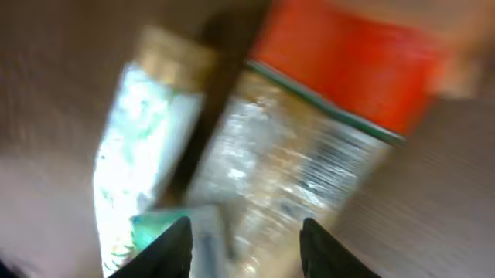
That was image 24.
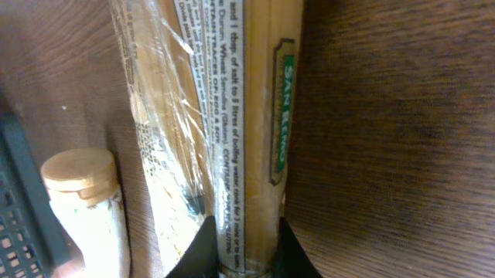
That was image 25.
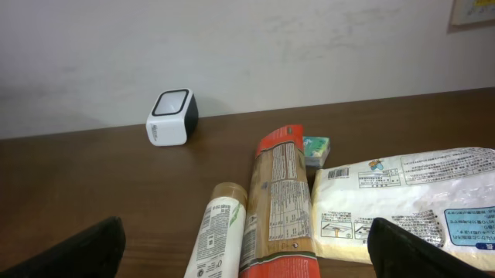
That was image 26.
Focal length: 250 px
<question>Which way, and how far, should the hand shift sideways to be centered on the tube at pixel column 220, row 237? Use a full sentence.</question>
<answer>With respect to the gripper tips, the lateral displacement of the tube at pixel column 220, row 237 is 25 millimeters to the left.</answer>
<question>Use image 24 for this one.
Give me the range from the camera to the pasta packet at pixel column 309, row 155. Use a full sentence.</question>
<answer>The range from the camera to the pasta packet at pixel column 309, row 155 is 127 millimeters.</answer>
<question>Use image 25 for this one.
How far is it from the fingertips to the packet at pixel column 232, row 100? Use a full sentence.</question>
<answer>The Euclidean distance from the gripper fingertips to the packet at pixel column 232, row 100 is 58 millimeters.</answer>
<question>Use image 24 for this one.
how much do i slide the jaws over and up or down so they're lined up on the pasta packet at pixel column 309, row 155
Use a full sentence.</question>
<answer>For a straight-on approach to the pasta packet at pixel column 309, row 155, shift the end effector 33 millimeters to the right and 10 millimeters up.</answer>
